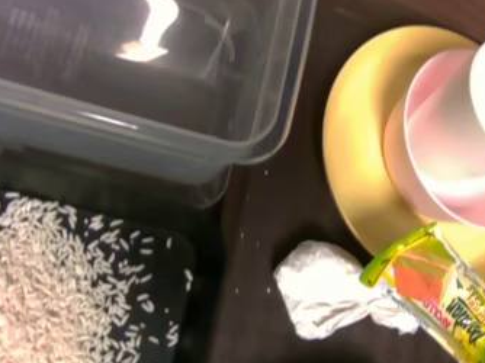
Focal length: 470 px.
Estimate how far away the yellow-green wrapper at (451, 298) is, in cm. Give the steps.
Physical span ≈ 4.8 cm
Endpoints: (425, 329), (474, 272)
Span in pixels = √((474 - 425)² + (329 - 272)²) = 75 px
Distance = focal length × physical span / span in pixels = 470 × 4.8 / 75 = 30.1 cm
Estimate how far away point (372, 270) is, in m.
0.262
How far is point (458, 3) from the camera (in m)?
0.375
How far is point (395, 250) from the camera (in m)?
0.263
